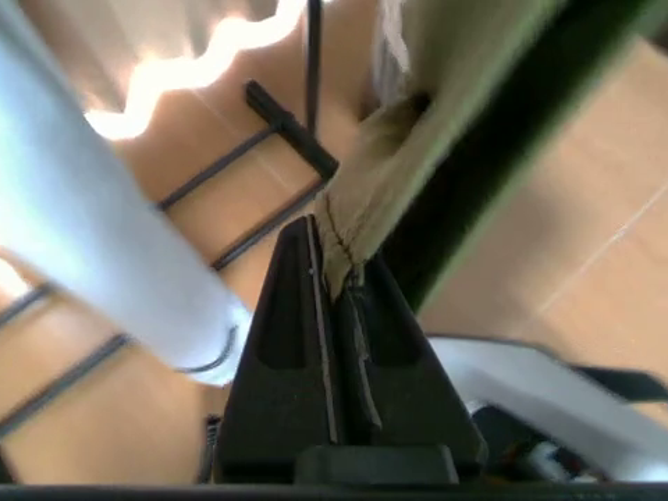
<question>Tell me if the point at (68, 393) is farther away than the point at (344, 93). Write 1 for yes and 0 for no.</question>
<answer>0</answer>
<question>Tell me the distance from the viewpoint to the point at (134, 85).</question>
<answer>Roughly 81.2cm.</answer>
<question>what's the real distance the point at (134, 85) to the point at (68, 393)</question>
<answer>Roughly 55.5cm.</answer>
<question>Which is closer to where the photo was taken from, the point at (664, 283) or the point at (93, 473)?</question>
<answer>The point at (93, 473).</answer>
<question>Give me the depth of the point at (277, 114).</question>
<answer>Roughly 86.5cm.</answer>
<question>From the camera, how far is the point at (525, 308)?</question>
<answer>Roughly 81.7cm.</answer>
